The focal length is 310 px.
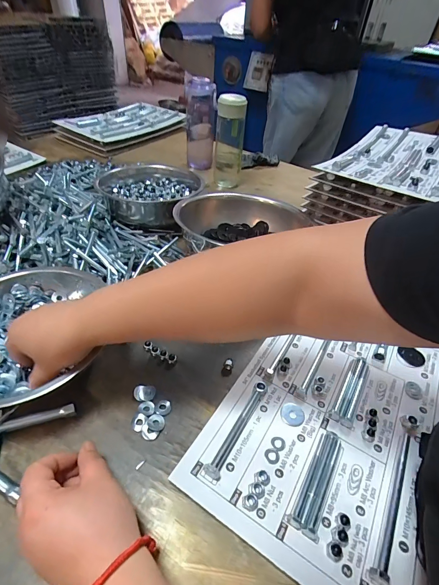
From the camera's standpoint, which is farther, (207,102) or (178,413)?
(207,102)

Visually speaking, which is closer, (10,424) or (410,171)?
(10,424)

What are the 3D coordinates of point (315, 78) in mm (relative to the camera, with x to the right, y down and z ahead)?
(359, -801, 1196)

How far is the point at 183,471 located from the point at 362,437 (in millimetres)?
207

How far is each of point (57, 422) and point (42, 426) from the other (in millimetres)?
16

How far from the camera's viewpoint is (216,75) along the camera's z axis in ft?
6.284

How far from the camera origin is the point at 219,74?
1.876 m

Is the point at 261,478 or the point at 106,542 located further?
the point at 261,478

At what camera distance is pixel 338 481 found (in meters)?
0.322

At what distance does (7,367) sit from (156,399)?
0.592ft

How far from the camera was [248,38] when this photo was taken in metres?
1.666

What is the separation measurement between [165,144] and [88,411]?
0.937 m

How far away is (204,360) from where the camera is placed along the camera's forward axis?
424 millimetres

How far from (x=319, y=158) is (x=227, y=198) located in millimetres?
1260

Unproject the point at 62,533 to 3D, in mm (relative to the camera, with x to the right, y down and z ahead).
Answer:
(-114, 177, 223)

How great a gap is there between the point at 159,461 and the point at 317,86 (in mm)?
1389

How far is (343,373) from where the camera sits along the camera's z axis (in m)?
0.419

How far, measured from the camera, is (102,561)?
0.215 metres

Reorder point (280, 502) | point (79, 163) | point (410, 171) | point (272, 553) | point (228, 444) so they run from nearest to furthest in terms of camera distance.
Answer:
point (272, 553), point (280, 502), point (228, 444), point (410, 171), point (79, 163)

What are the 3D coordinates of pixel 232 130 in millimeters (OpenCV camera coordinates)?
(35, -422, 828)

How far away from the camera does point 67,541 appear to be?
22.2 centimetres

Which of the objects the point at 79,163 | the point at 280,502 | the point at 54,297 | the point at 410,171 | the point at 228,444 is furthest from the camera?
the point at 79,163

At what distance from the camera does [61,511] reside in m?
0.232
